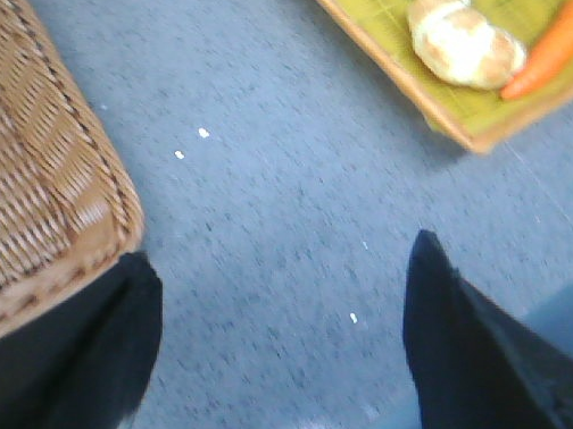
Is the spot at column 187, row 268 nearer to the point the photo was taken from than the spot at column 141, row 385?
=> No
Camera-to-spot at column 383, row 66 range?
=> 359 mm
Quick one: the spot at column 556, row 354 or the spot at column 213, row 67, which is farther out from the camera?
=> The spot at column 213, row 67
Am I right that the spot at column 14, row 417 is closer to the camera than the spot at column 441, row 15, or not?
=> Yes
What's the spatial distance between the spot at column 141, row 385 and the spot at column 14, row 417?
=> 43 mm
